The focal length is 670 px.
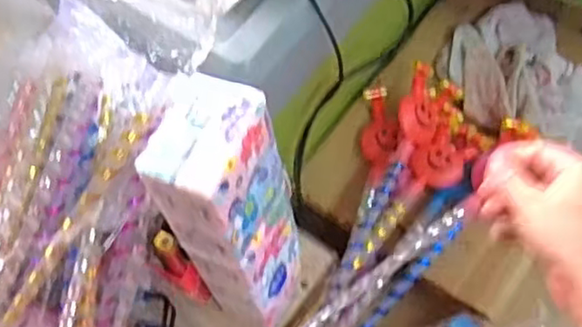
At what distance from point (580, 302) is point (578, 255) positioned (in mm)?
28

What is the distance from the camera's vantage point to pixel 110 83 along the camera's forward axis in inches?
21.31

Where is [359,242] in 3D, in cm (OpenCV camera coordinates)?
(6.6, 7.6, 65.3)

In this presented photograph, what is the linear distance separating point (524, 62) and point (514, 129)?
0.087 m

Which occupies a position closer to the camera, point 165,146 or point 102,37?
point 165,146

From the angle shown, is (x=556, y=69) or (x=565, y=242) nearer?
(x=565, y=242)

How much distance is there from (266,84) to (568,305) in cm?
31.1

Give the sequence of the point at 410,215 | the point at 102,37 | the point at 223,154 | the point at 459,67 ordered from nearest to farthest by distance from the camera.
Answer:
the point at 223,154 → the point at 102,37 → the point at 410,215 → the point at 459,67

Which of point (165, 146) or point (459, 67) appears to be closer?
point (165, 146)

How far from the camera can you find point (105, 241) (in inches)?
21.15

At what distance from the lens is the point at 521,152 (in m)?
0.494

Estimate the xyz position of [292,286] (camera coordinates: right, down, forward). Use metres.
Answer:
(0.001, 0.109, 0.605)

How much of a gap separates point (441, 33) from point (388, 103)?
12.5 centimetres

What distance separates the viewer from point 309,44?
0.619 m

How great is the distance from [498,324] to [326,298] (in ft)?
0.579

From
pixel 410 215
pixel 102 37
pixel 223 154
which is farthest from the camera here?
pixel 410 215

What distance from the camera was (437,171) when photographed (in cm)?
71.2

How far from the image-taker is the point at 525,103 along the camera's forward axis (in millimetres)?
730

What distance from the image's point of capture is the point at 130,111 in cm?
54.0

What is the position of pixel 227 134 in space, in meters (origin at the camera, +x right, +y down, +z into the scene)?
(-0.037, -0.017, 0.395)

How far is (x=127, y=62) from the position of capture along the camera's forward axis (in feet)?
1.817

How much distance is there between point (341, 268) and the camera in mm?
638

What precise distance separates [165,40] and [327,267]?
25.6 cm
